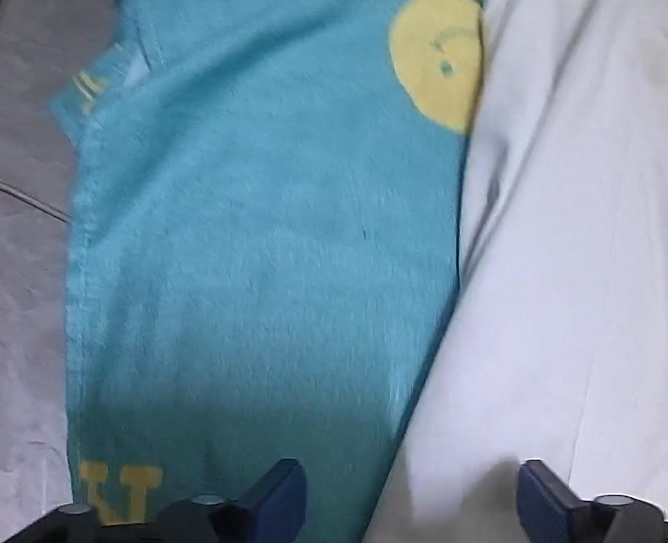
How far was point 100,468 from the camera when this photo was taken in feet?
0.64

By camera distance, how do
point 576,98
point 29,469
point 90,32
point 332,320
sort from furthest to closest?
point 90,32
point 29,469
point 576,98
point 332,320

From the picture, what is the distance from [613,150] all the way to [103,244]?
0.668ft

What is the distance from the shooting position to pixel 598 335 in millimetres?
207

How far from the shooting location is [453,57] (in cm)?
23.9

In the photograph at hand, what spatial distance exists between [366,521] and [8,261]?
54.1 centimetres

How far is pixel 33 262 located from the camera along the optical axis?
0.59 meters

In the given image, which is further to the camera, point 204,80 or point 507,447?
point 204,80

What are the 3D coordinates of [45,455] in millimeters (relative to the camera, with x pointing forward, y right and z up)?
(535, -290, -171)

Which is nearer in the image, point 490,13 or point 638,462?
point 638,462

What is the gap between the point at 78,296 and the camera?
211mm

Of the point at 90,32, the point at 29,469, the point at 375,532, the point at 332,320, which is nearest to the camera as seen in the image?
the point at 375,532

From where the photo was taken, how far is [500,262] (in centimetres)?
20.1

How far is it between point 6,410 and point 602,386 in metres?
0.55

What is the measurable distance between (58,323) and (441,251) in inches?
19.12

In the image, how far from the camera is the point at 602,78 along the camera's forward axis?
23.9 centimetres

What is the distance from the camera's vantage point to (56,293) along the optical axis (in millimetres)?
584

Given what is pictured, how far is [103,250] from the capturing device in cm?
20.9

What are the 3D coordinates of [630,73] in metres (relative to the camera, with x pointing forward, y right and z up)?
(0.250, 0.134, 0.096)

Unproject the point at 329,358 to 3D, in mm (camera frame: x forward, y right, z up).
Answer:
(196, -2, -28)

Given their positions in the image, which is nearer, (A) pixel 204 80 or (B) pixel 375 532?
(B) pixel 375 532

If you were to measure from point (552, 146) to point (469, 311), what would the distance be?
79 millimetres

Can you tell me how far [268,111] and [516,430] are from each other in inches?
5.61
